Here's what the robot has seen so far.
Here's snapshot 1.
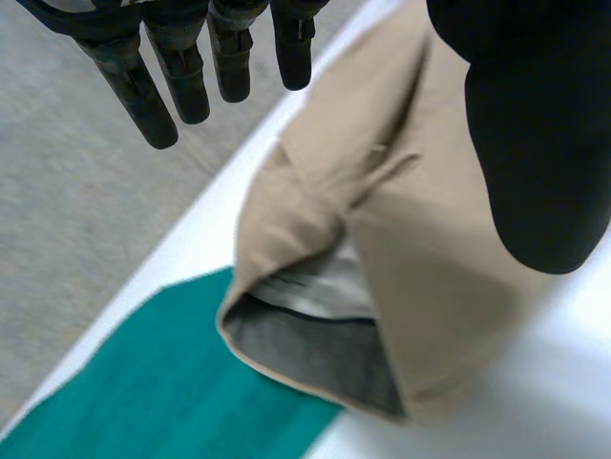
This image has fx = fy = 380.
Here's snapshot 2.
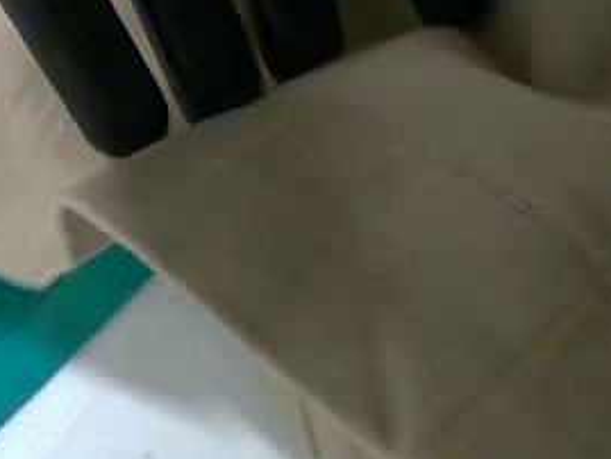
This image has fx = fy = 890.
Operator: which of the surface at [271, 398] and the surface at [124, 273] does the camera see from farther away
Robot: the surface at [124, 273]
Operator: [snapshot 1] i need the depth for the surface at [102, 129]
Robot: 585 mm
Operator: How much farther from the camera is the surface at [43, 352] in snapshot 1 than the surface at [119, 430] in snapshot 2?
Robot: 389 mm
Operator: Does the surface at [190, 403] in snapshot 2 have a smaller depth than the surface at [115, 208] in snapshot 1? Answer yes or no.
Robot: yes
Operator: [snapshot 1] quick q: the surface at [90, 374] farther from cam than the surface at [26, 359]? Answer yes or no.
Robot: no
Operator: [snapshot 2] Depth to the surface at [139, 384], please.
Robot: 192 mm
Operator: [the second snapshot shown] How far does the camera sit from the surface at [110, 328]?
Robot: 205 mm
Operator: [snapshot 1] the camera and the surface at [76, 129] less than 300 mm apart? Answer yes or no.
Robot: no
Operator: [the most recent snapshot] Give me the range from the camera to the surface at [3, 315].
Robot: 226 mm
